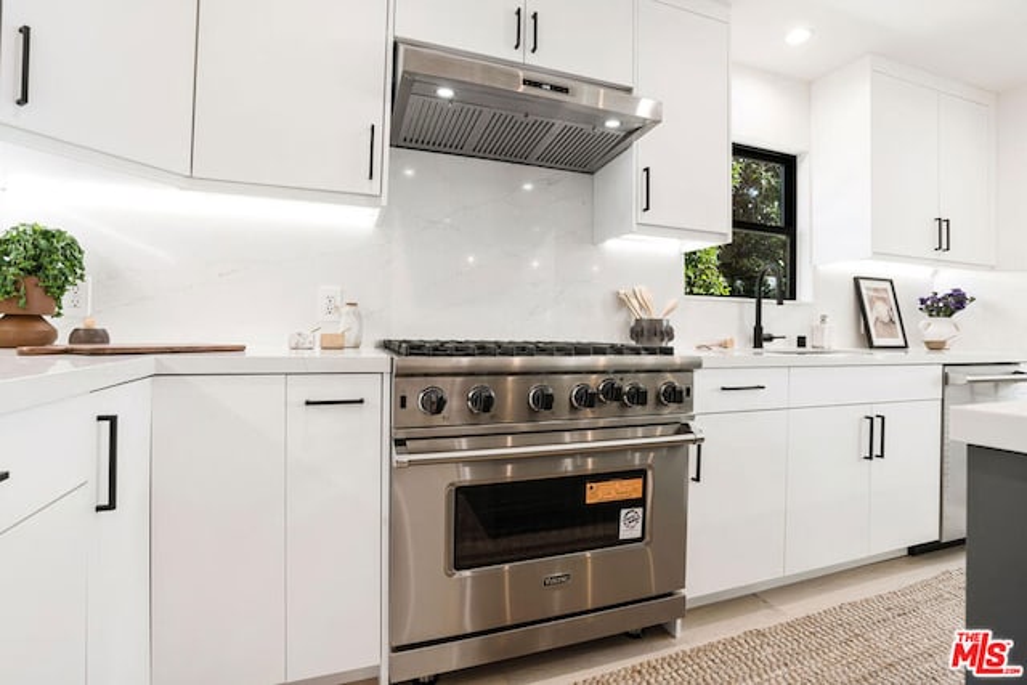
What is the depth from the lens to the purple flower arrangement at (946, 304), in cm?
320.7
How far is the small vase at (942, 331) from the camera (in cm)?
305.1
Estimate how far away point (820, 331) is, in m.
2.99
